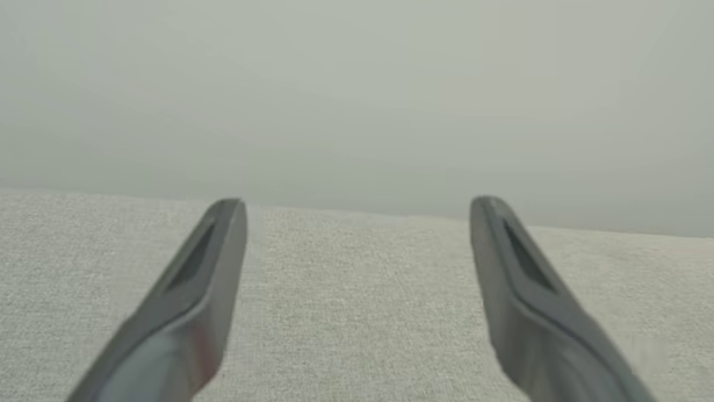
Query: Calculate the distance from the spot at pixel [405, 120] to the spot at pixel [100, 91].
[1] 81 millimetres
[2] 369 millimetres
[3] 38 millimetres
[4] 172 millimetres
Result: 2
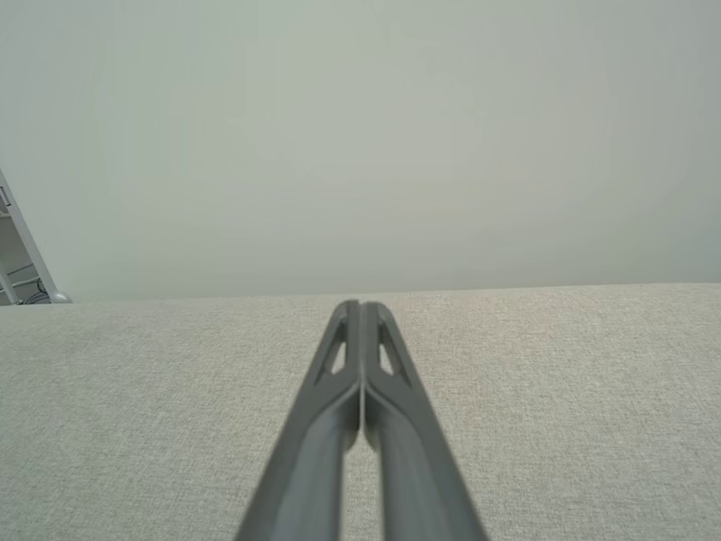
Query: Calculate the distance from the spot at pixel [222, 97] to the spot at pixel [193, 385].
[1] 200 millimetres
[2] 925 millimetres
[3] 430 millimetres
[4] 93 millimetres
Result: 3
